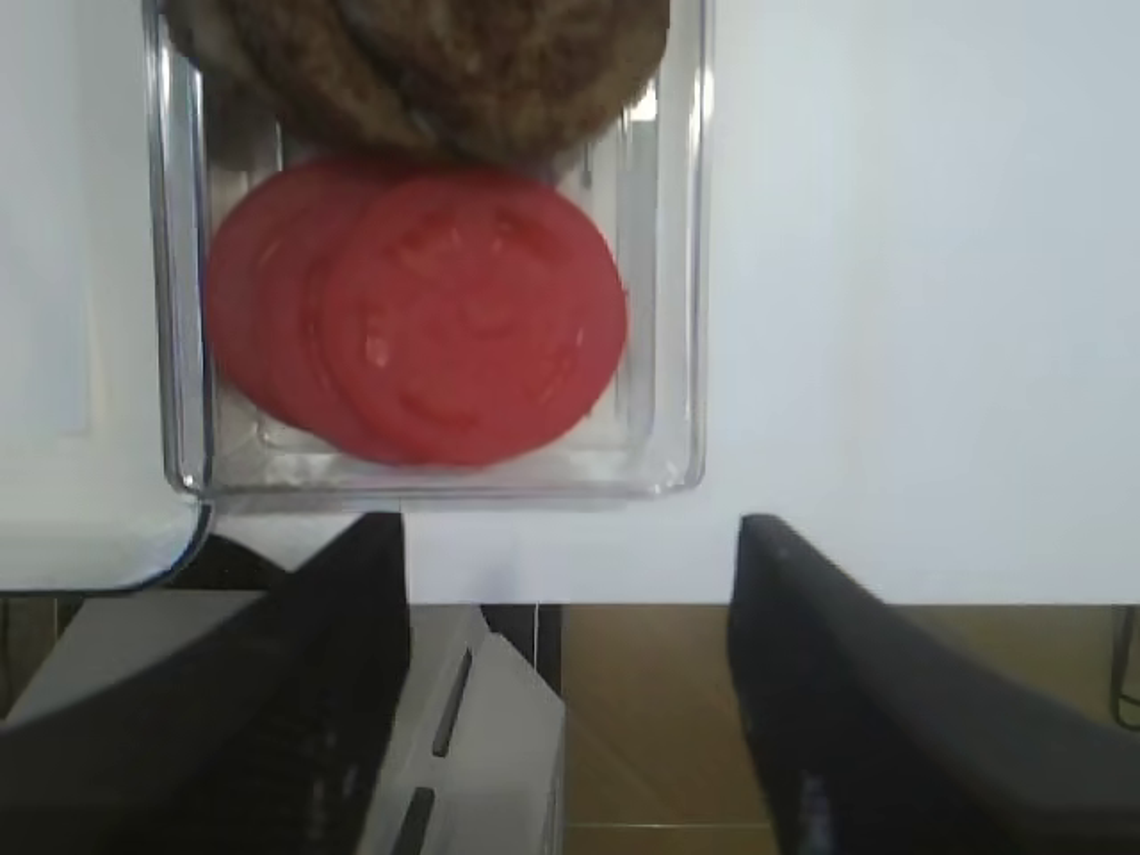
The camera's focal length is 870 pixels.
(1) Hey, how wide's the red tomato slice near [476, 321]?
Solution: around 7.8 cm
(2) How much distance separates the camera from the brown patty near [298, 40]?
Solution: around 19.3 cm
(3) For this image, determine the depth of the red tomato slice near [476, 321].
Solution: around 23.3 cm
